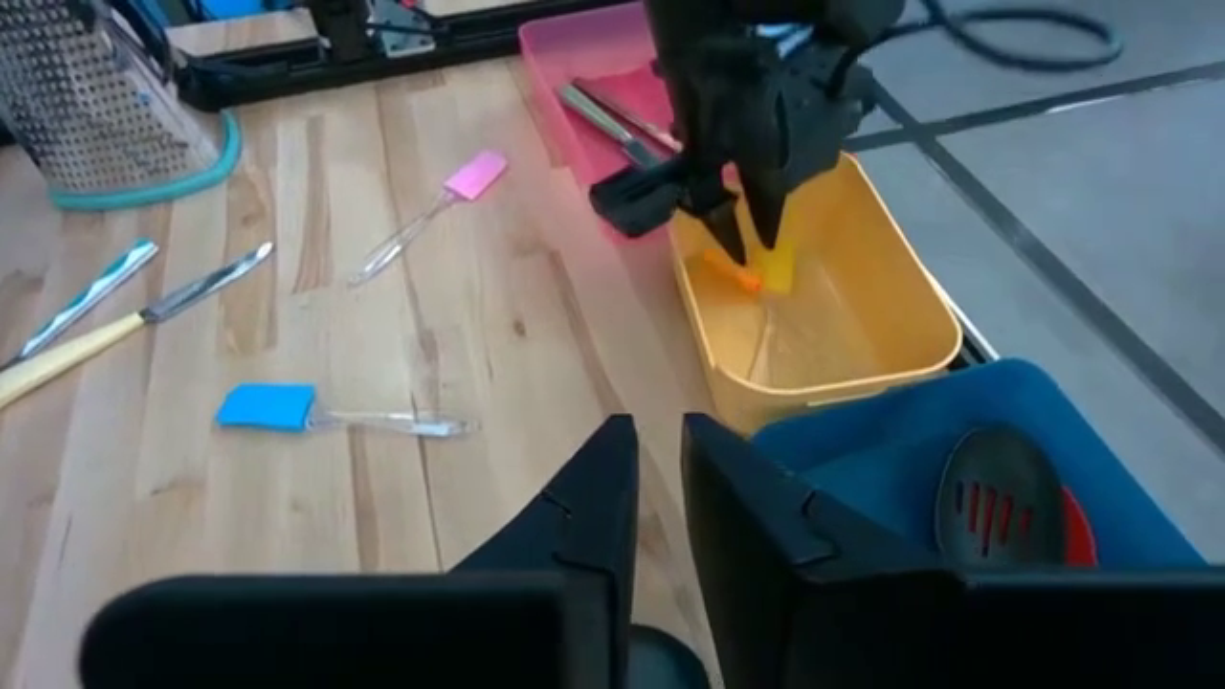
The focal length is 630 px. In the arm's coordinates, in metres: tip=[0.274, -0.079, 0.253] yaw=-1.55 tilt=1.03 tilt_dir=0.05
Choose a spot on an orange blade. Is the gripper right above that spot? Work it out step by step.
Orange blade: at (749, 276)
Where the gripper would land: below the image
Error right in the image ≈ 0.085 m
Error up in the image ≈ 0.279 m
Image right, in the arm's axes = (cos(yaw), sin(yaw)) = (cos(-1.55), sin(-1.55)) = (0.021, -1.000)
Image up, in the arm's axes = (-sin(yaw), cos(yaw)) = (1.000, 0.021)
Move = error right · image right + error up · image up = 0.085 · (0.021, -1.000) + 0.279 · (1.000, 0.021) = (0.281, -0.079) m
Target = tip + move = (0.274, -0.079) + (0.281, -0.079) = (0.555, -0.158) m
Length of the move = √(0.281² + (-0.079)²) = 0.292 m
Lined up (within 0.02 m)? 0.292 ≥ 0.02, so no
